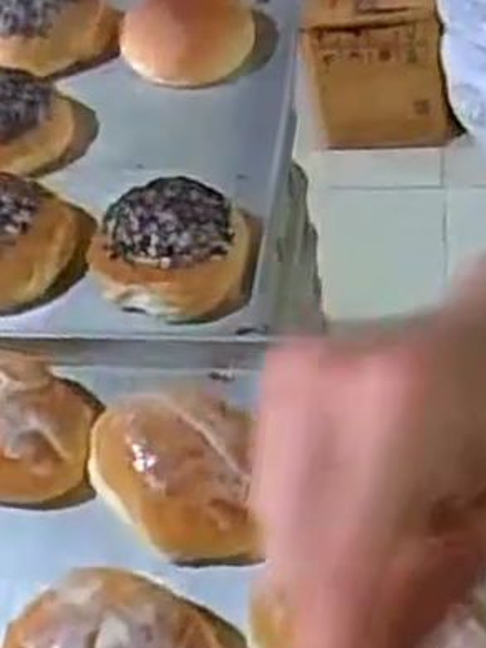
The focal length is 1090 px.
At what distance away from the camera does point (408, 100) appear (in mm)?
1988

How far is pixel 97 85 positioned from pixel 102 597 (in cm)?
49.5

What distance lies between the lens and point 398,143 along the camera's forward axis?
2075 mm

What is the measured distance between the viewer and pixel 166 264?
76.8cm

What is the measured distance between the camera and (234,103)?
962 millimetres

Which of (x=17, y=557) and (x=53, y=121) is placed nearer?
(x=17, y=557)

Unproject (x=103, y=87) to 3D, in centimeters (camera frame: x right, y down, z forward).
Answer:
(-11.7, -20.3, 94.4)

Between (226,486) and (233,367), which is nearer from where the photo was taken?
(226,486)

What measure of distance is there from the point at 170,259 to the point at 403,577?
0.527m

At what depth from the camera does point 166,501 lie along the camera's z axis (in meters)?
0.630

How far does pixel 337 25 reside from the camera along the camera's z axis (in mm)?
1875

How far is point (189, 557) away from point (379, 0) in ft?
4.698

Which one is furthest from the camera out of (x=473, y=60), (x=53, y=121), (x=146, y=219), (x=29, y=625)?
(x=473, y=60)

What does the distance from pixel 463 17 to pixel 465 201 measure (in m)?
0.389

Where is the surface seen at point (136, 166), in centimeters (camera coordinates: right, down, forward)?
(-8.7, -13.2, 92.4)

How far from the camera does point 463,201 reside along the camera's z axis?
1.979 metres

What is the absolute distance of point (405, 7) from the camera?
6.056 ft

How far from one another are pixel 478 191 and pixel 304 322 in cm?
88.9

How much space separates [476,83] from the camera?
69.53 inches

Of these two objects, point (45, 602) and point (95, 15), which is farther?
point (95, 15)

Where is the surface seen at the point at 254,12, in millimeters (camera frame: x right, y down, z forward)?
(11, -280, 976)

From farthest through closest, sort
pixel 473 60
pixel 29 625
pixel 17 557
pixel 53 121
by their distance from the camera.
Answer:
1. pixel 473 60
2. pixel 53 121
3. pixel 17 557
4. pixel 29 625

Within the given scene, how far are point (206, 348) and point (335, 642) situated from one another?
480 millimetres
